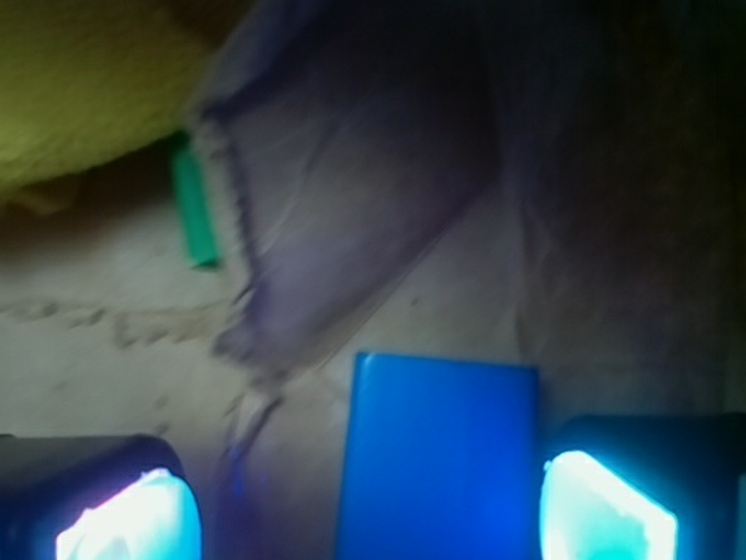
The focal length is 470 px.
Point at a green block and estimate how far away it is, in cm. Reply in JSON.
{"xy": [195, 208], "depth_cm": 8.4}
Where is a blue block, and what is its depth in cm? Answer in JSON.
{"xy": [434, 498], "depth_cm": 7.3}
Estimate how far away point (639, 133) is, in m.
0.09
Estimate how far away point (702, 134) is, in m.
0.09
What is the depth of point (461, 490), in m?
0.07
